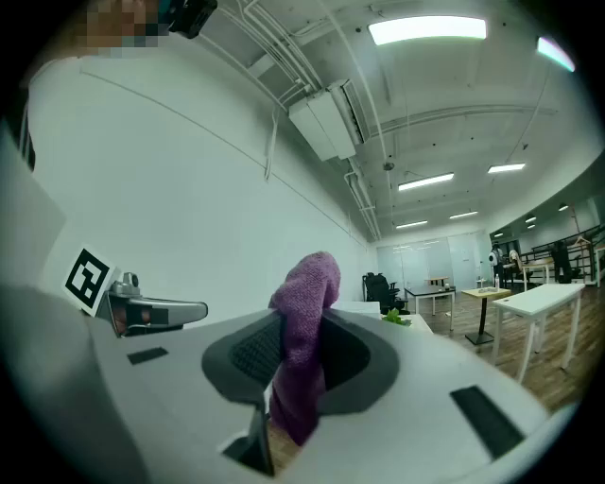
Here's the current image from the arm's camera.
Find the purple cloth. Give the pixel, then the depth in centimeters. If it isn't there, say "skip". column 302, row 332, 8cm
